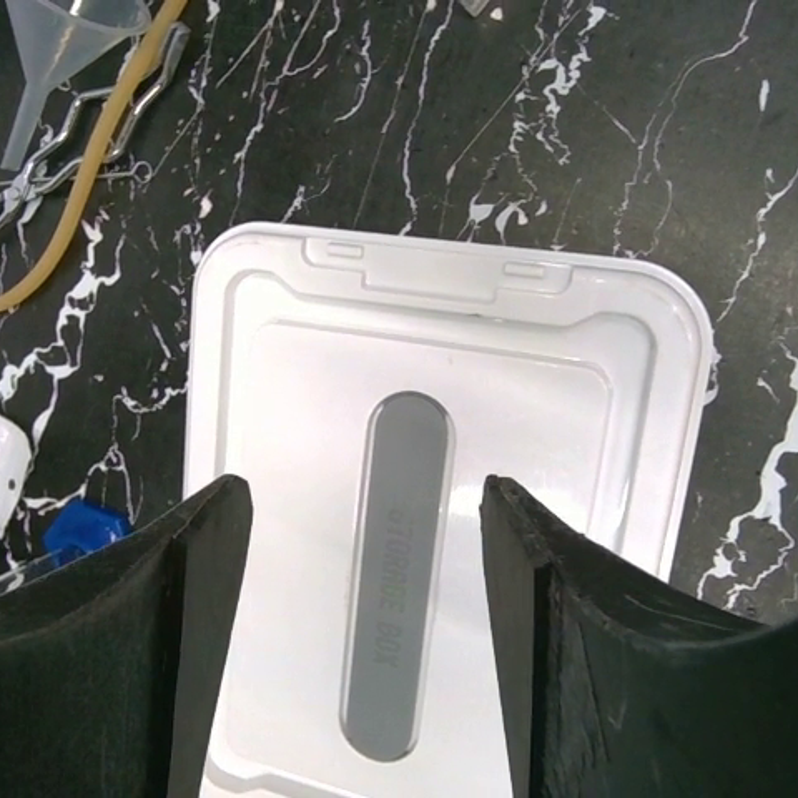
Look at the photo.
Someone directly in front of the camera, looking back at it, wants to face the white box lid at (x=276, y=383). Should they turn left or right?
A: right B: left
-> A: right
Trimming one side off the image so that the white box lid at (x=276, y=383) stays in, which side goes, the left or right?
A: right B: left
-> A: right
